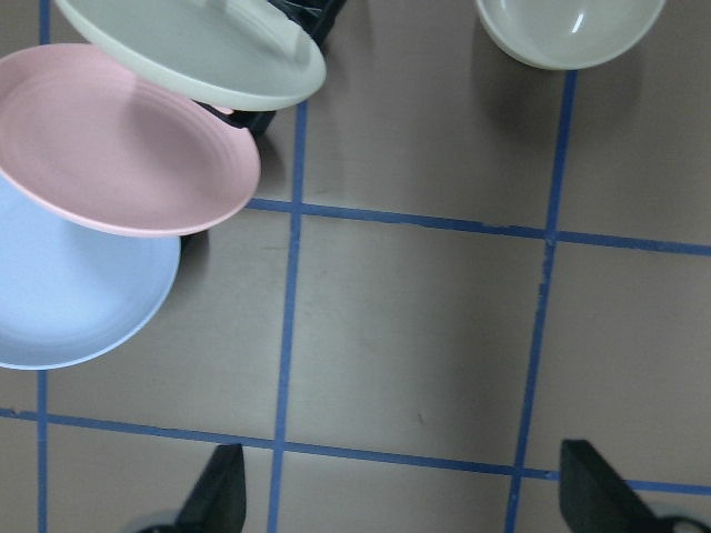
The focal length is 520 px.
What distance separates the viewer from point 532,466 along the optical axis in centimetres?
51.8

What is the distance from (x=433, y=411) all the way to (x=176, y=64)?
38.0cm

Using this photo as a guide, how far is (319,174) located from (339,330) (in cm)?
15.0

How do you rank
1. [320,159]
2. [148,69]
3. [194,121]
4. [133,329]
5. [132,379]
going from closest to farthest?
[148,69], [133,329], [194,121], [320,159], [132,379]

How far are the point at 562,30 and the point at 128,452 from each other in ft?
1.886

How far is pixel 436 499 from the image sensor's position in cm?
52.5

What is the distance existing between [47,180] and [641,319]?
51.5cm

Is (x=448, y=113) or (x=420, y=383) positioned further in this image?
(x=420, y=383)

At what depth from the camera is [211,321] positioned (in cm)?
50.4

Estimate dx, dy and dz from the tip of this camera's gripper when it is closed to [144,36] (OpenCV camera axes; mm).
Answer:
(-149, -206, 168)

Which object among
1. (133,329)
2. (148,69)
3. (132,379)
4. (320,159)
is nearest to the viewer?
(148,69)

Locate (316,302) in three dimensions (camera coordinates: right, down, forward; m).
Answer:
(-0.041, 0.033, 0.498)

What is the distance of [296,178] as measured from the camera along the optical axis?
18.95 inches

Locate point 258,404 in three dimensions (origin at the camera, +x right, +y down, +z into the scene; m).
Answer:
(-0.100, 0.136, 0.515)

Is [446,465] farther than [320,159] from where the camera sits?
Yes

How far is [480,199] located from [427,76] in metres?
0.122

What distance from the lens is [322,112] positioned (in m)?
0.472

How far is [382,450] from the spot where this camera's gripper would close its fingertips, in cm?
38.0

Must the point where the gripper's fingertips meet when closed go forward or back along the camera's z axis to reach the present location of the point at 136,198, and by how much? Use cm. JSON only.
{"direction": "forward", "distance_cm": 21.9}

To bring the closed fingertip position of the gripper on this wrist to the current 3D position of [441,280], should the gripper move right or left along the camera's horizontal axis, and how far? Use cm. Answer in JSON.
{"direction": "right", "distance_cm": 6.7}

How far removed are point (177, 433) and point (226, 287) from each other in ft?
0.528

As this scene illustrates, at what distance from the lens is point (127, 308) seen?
440mm

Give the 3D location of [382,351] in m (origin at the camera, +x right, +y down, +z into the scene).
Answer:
(0.024, 0.081, 0.504)

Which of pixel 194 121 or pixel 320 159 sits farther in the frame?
pixel 320 159

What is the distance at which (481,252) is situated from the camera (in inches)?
19.22

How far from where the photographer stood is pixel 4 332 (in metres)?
0.422

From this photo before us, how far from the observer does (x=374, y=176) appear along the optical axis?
47.9cm
